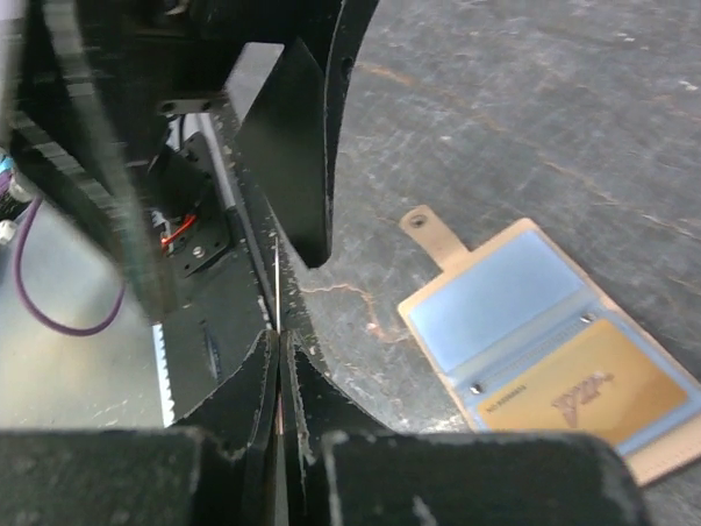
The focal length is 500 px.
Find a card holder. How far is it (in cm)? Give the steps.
Position in the image: (549, 363)
Opposite edges: (405, 231), (659, 475)
Apparent span = √((659 − 405)² + (475 − 231)²) = 352 px
Actual span ≈ 20.8 cm
Depth = focal length × actual span / apparent span = 500 × 20.8 / 352 = 29.5 cm
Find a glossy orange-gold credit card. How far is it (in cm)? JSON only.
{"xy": [596, 390], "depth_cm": 25.6}
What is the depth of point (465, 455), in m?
0.032
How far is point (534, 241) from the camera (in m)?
0.309
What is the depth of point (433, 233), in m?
0.351
